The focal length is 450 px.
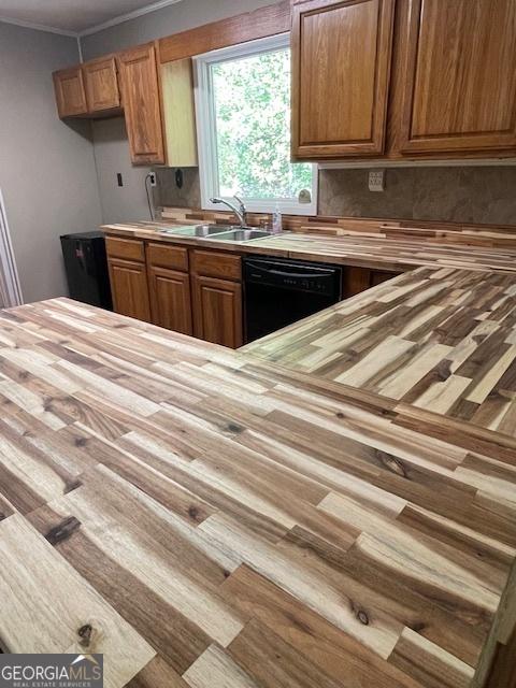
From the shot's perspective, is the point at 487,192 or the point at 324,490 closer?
the point at 324,490

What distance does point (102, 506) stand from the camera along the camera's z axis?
1.99 feet

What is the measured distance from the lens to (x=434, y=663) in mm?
412

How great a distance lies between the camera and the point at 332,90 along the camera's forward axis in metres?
2.37

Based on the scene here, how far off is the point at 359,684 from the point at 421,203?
8.49 ft

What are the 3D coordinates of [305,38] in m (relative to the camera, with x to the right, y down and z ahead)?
(0.25, -1.61, 2.39)

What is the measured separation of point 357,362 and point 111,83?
3.48m

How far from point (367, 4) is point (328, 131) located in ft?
1.86

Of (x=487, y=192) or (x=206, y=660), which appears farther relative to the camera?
(x=487, y=192)

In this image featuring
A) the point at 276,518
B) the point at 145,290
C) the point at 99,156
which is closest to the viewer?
the point at 276,518

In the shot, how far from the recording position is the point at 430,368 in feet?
3.21

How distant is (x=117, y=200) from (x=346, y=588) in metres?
4.58

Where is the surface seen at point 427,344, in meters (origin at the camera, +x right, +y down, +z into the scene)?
(0.41, 0.00, 1.09)

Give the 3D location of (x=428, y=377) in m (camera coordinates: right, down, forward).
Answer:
(0.35, 0.07, 0.94)

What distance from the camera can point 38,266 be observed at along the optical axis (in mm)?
4320

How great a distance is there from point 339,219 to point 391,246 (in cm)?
61

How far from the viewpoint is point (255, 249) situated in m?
2.58

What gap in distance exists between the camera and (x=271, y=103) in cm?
318

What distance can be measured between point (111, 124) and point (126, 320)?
3.57 metres

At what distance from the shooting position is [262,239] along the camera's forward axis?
9.38 ft

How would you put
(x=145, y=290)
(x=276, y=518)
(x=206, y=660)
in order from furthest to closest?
(x=145, y=290), (x=276, y=518), (x=206, y=660)

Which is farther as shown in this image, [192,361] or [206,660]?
[192,361]

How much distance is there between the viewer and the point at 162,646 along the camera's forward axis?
16.9 inches
